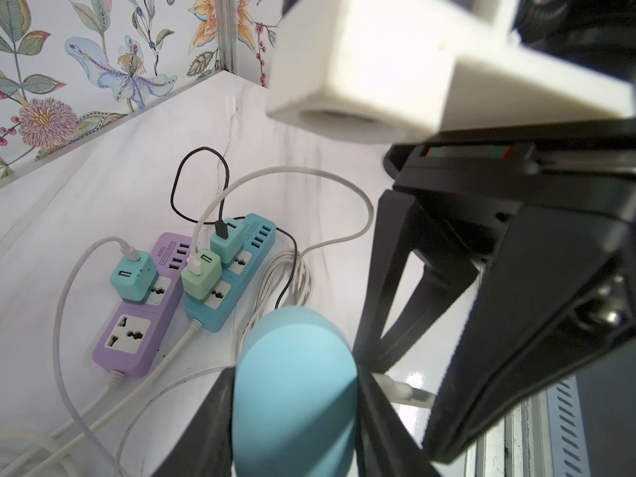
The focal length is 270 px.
Does the gap between the lens and the spot at pixel (146, 247) exceed 800 mm? Answer yes or no.

No

Tell me the distance from the viewpoint to the spot at pixel (14, 414). (in mm) Number only.

233

Tell me the distance from the viewpoint to the spot at pixel (612, 456). (in mm) Number only.

331

What's the depth to the spot at pixel (244, 446), in mm? Number only.

70

